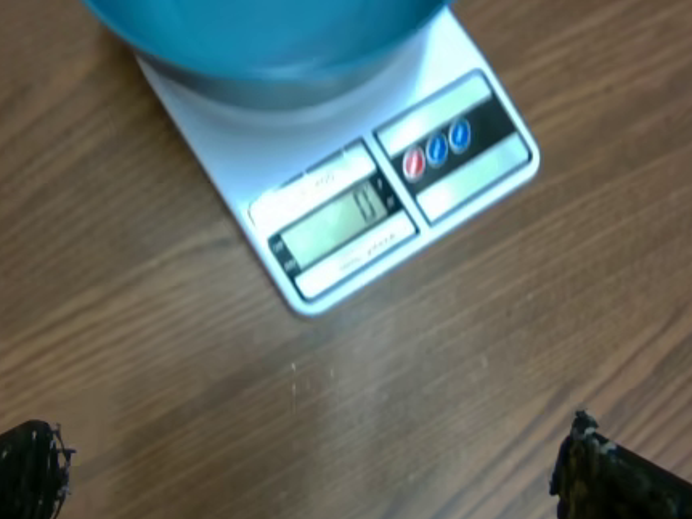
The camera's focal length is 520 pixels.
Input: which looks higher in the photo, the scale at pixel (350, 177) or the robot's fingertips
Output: In the photo, the scale at pixel (350, 177) appears higher than the robot's fingertips.
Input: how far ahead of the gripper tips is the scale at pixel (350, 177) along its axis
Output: Around 18.0 centimeters to go.
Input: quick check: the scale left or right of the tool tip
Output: That's right.
